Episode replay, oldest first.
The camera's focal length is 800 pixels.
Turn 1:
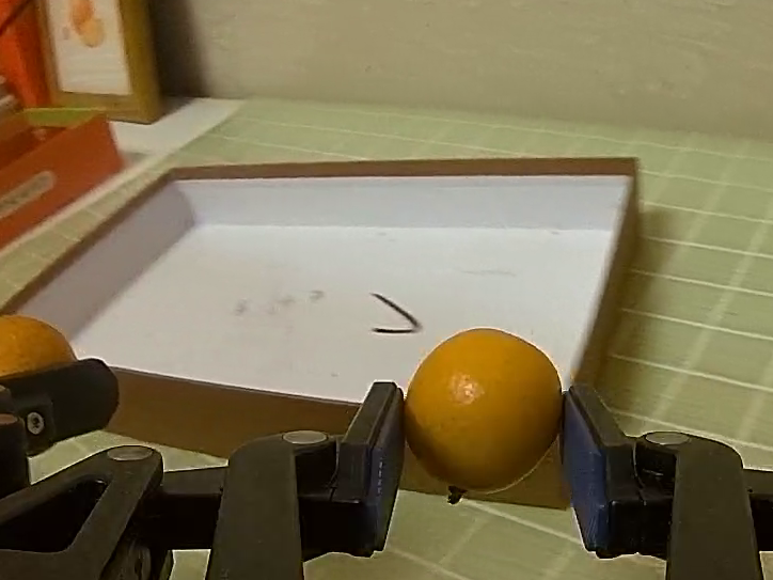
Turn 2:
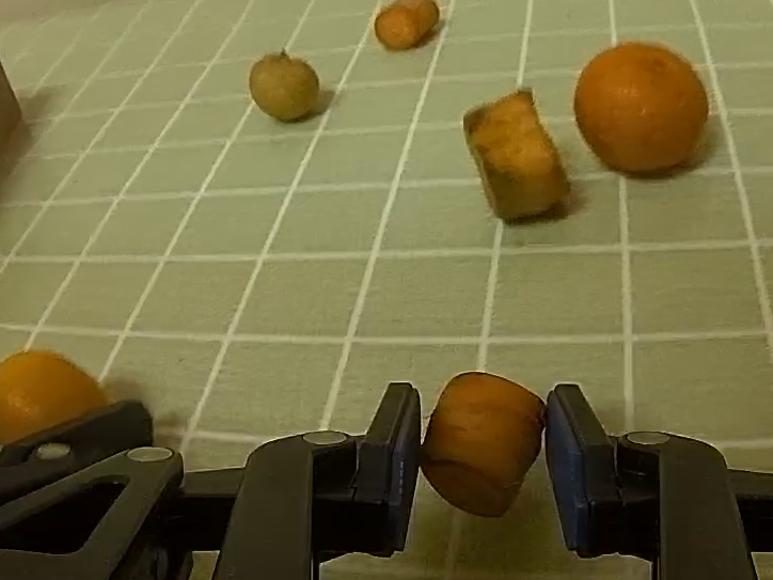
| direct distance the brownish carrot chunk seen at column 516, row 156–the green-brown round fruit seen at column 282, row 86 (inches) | 4.5 |
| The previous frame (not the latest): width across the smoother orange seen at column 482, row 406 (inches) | 1.1 |
